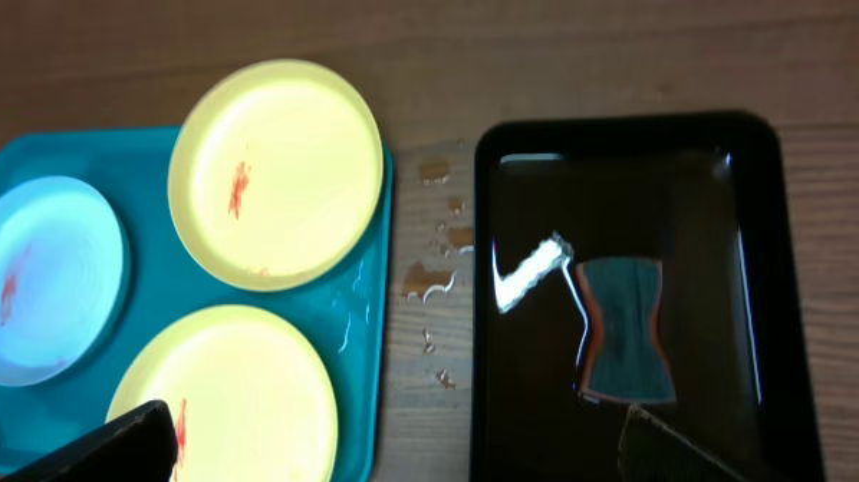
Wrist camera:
(1) Left or right: which way must the jaws travel to line up with the top plate at [276, 165]?
(A) right
(B) left
Solution: B
(2) Find the depth of the back yellow-green plate at [231, 365].
(A) 11.0 centimetres
(B) 36.3 centimetres
(C) 66.1 centimetres
(D) 20.0 centimetres
Solution: B
(3) After going 20 centimetres forward, am I still short of the top plate at [276, 165]?
(A) Yes
(B) No
Solution: A
(4) Please say if the back yellow-green plate at [231, 365] is on the left or right of the tool.
(A) left
(B) right
Solution: A
